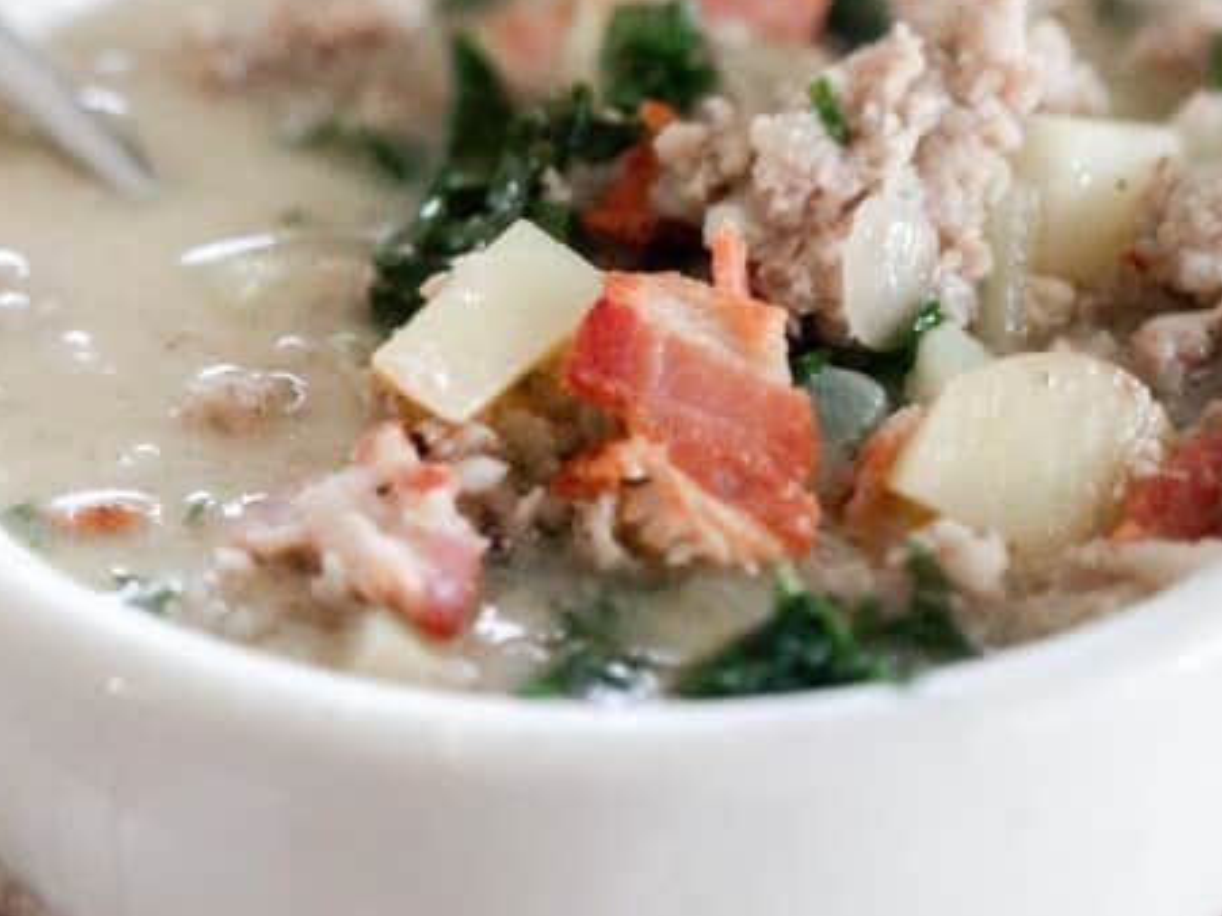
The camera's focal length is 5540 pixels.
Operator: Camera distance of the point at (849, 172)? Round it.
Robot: 41 centimeters
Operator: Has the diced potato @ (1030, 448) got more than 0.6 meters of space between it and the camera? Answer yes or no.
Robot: no
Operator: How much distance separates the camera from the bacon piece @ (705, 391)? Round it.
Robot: 40 centimeters
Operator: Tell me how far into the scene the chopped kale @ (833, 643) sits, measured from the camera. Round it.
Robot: 38 centimeters
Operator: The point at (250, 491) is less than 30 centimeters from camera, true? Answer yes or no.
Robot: no
